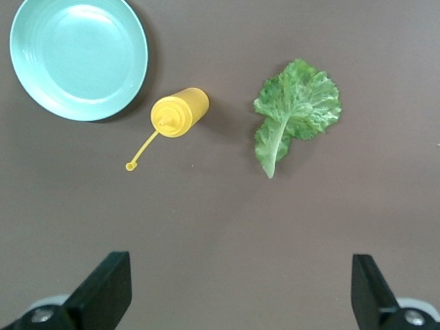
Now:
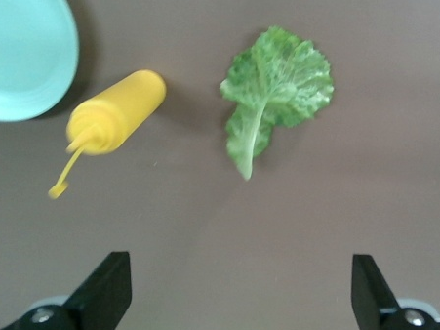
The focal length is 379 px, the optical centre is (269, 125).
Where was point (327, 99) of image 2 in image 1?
[336, 117]
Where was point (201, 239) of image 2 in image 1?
[223, 236]
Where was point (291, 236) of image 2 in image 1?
[300, 236]
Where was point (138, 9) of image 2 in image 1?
[195, 41]
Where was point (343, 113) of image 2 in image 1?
[348, 131]
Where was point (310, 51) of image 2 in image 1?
[325, 79]
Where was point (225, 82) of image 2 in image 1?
[257, 100]
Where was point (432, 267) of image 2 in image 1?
[419, 270]
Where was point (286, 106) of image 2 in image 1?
[303, 122]
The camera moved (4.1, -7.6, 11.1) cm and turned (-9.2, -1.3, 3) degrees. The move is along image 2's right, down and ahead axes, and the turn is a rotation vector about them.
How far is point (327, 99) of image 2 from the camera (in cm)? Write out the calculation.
In image 1: (336, 117)
Lens distortion: small
Without the rotation = (336, 117) rotated by (9.2, 1.3, -3) degrees = (344, 51)
Parallax in y = 51 - 99 = -48 px
Pixels from centre = 51 - 125 = -74 px
Depth = (focal length × move down - pixels from centre × move ahead) / parallax = (379 × (-7.6) - (-74) × 11.1) / (-48) = (-2880.4 - (-821.4)) / (-48) = -2059 / (-48) = 42.9 cm
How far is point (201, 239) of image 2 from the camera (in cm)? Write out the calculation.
In image 1: (223, 236)
Lens distortion: small
Without the rotation = (223, 236) rotated by (9.2, 1.3, -3) degrees = (237, 174)
Parallax in y = 174 - 239 = -65 px
Pixels from centre = 174 - 125 = 49 px
Depth = (focal length × move down - pixels from centre × move ahead) / parallax = (379 × (-7.6) - 49 × 11.1) / (-65) = (-2880.4 - 543.9) / (-65) = -3424.3 / (-65) = 52.7 cm
